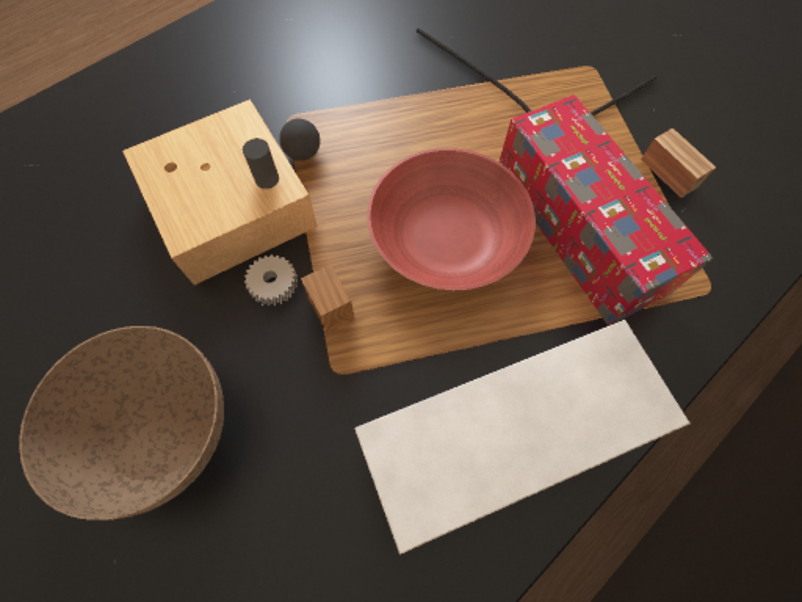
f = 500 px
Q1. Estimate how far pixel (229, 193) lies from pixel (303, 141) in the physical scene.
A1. around 9.3 cm

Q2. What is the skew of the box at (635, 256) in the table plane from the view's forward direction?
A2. around 27 deg

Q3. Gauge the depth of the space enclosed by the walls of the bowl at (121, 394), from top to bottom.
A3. around 5.3 cm

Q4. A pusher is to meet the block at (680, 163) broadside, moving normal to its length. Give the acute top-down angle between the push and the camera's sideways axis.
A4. around 33 deg

